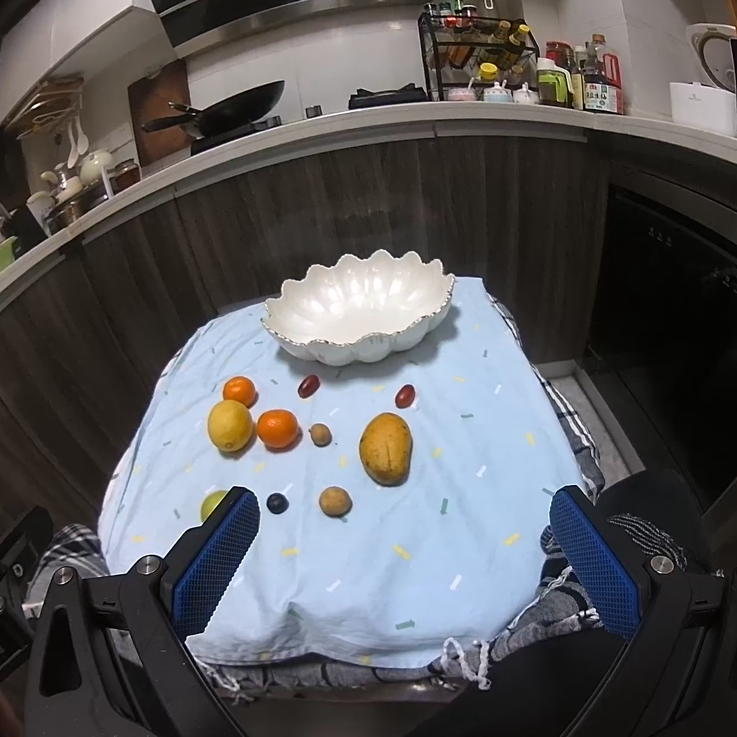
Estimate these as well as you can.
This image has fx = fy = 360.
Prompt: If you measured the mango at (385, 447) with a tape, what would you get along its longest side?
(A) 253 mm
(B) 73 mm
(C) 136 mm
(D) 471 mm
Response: (B) 73 mm

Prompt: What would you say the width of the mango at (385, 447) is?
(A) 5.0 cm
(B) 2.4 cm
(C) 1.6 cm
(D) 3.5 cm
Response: (A) 5.0 cm

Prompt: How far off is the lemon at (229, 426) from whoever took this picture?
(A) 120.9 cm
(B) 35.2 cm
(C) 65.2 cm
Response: (B) 35.2 cm

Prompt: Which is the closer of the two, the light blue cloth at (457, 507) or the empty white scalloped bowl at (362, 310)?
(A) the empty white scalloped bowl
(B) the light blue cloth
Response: (B) the light blue cloth

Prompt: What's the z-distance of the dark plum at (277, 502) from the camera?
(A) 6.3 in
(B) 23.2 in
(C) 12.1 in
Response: (C) 12.1 in

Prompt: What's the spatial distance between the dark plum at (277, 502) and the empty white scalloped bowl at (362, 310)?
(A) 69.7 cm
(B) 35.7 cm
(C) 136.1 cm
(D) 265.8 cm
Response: (B) 35.7 cm

